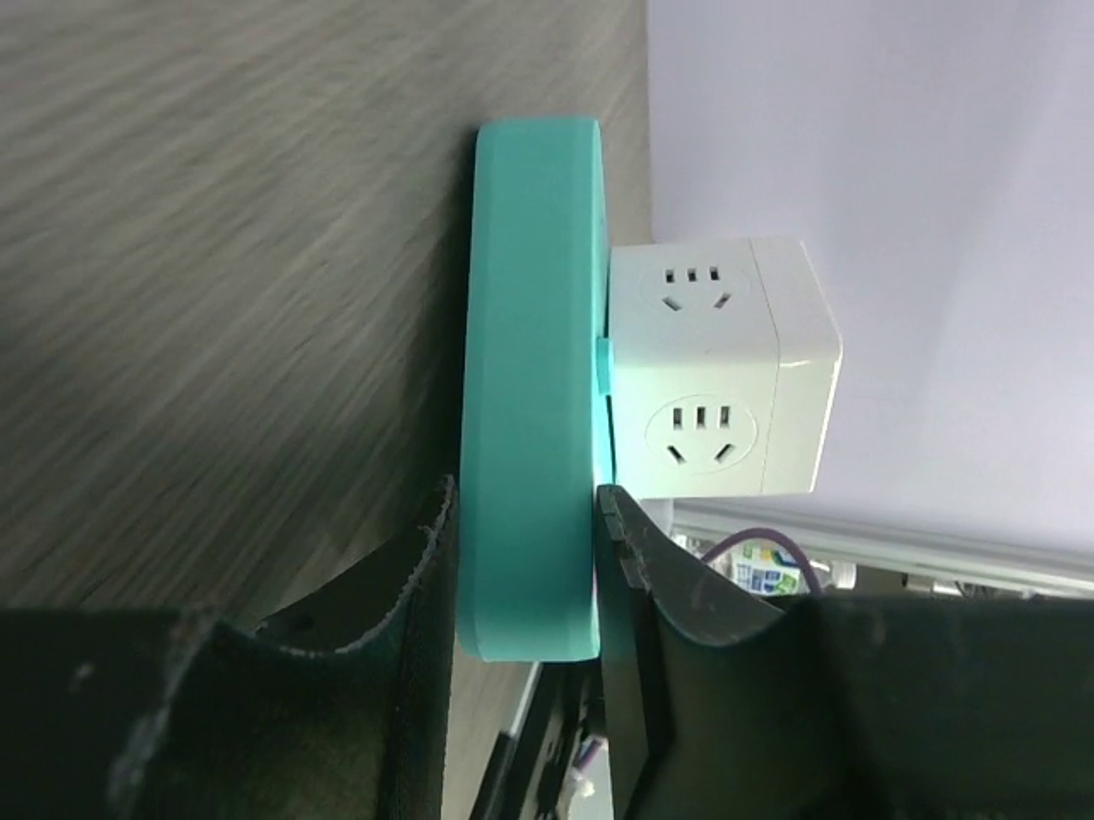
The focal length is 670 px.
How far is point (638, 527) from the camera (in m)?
0.114
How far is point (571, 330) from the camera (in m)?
0.154
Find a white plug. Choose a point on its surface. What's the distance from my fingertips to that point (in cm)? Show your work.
Where the fingertips would meet: pixel (533, 496), depth ≈ 14.9 cm
White plug: pixel (723, 332), depth ≈ 17.8 cm
Forward = object depth - fingertip depth = 17.8 - 14.9 = 2.9 cm
Right of the fingertips ≈ 5.0 cm
Down from the fingertips ≈ -4.0 cm
Total distance = √(forward² + right² + down²) = √(2.9² + 5.0² + (-4.0)²) = 7.0 cm
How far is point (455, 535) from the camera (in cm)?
13.5
